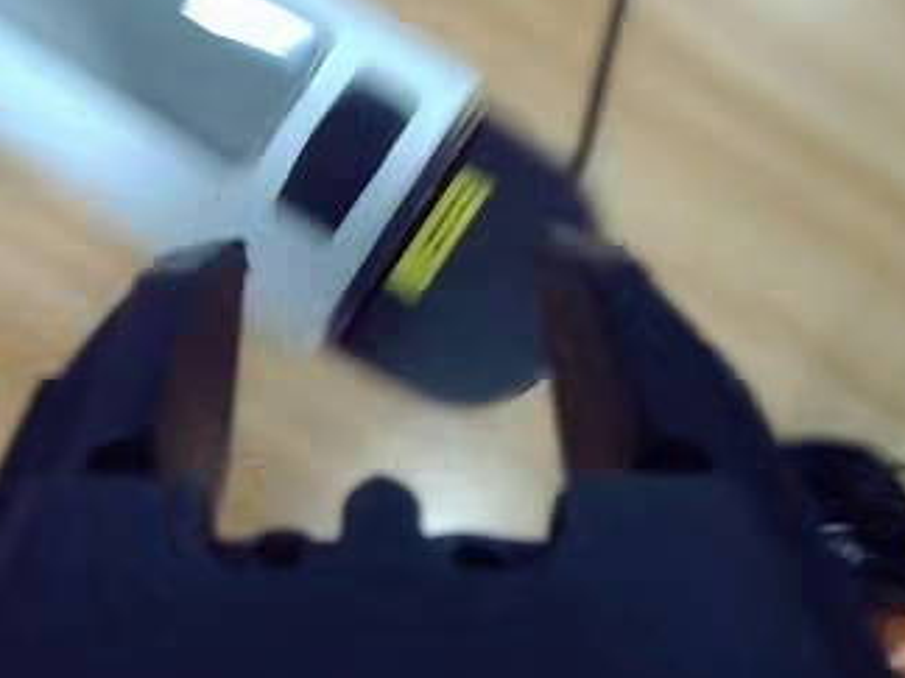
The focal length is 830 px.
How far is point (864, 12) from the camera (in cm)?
49.0
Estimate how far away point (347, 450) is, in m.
0.445
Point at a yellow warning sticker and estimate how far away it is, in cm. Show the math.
Pixel: (470, 188)
Endpoints: (398, 298), (478, 174)
Size in the image = sqrt((478 - 398)^2 + (298 - 174)^2) = 148 px
Physical size: about 5.2 cm
Depth = focal length * physical size / size in the image = 830 * 5.2 / 148 = 29.2 cm
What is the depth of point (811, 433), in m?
0.461
